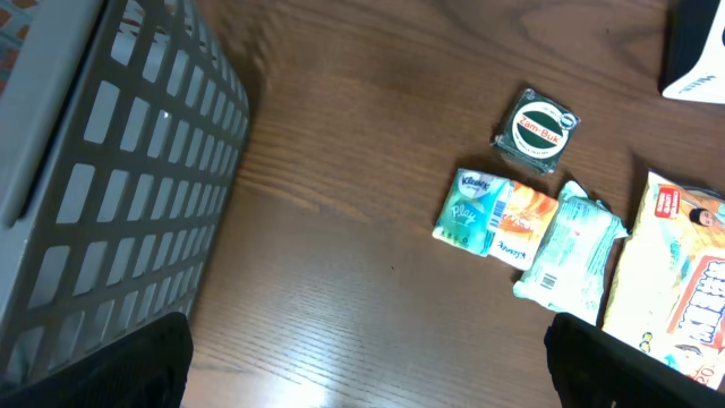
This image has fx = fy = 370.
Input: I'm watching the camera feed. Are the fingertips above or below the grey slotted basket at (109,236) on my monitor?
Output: below
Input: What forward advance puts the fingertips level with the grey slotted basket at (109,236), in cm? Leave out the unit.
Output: 9.2
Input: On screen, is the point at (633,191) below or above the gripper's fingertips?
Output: above
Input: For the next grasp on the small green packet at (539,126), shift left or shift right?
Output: right
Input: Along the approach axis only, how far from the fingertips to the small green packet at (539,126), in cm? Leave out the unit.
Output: 28.6
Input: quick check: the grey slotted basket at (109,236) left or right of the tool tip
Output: left
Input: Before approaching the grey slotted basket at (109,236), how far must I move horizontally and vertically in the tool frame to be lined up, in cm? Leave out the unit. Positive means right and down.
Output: -13.2, 2.6
